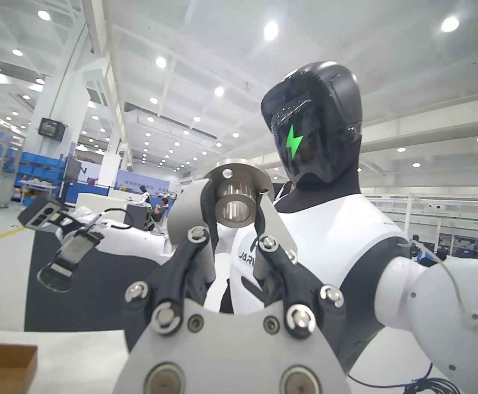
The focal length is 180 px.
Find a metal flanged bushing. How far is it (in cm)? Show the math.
Position in the image: (238, 181)
Edge pixels: (231, 158), (250, 223)
Size in the image = √((250 − 231)² + (223 − 158)²) = 68 px
Actual size ≈ 5.1 cm
Depth = focal length × actual size / size in the image = 180 × 5.1 / 68 = 13.5 cm
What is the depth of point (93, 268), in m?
0.737
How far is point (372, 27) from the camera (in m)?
2.683
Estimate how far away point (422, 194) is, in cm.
562.4
